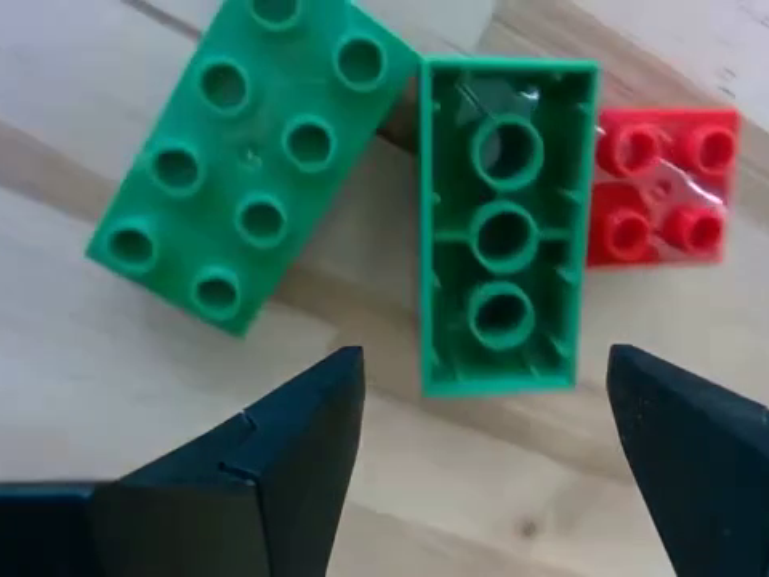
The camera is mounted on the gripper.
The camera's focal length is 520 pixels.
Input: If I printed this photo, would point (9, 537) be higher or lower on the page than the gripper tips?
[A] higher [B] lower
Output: B
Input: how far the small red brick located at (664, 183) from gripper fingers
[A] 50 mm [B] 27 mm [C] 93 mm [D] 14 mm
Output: A
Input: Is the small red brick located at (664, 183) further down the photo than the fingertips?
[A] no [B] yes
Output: A
